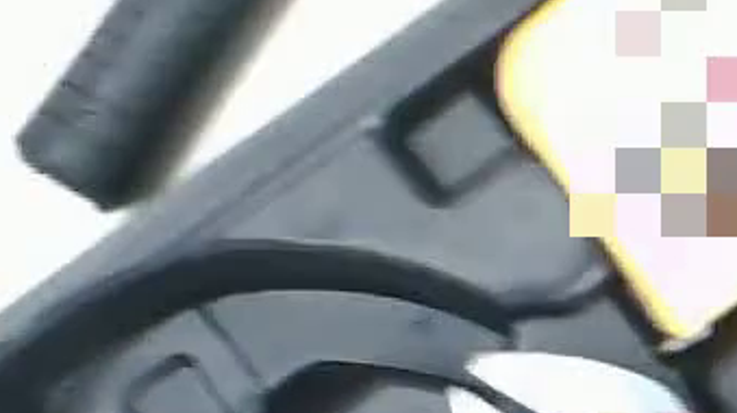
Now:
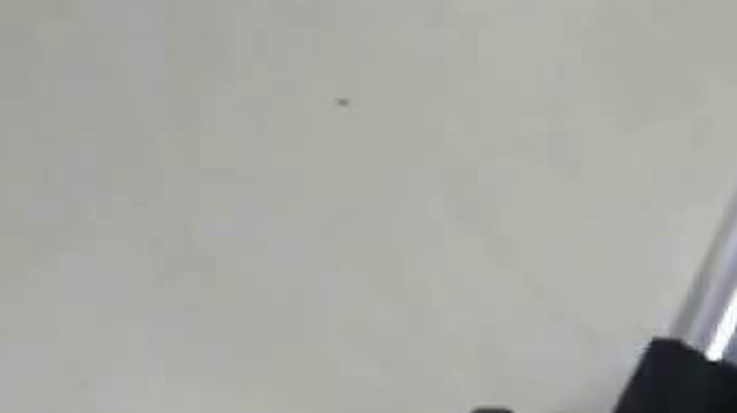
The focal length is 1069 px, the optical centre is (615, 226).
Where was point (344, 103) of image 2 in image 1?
out of view
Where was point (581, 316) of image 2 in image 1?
out of view
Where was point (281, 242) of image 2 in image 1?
out of view
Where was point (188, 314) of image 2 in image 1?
out of view
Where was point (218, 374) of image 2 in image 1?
out of view
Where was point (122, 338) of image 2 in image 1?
out of view
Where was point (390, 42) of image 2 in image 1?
out of view
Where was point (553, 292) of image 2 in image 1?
out of view
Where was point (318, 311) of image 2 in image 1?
out of view
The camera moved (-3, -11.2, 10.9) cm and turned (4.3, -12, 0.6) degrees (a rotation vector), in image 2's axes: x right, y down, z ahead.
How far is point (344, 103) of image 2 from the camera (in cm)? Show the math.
In image 1: out of view, so can't triangulate
Depth: about 14.4 cm
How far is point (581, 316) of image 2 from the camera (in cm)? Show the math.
In image 1: out of view, so can't triangulate
Depth: about 13.1 cm
